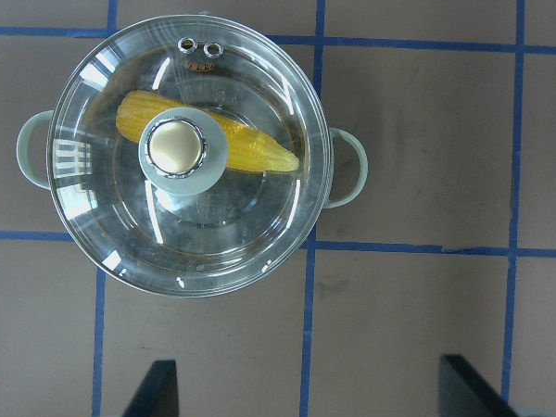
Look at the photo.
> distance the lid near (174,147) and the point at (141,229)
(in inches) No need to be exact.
around 6 in
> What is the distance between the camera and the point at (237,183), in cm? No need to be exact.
around 46 cm
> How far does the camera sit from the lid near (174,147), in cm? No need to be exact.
around 30 cm
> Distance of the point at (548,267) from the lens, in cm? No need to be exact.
around 50 cm
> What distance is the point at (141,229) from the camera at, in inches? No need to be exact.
around 17 in
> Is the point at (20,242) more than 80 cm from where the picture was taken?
no
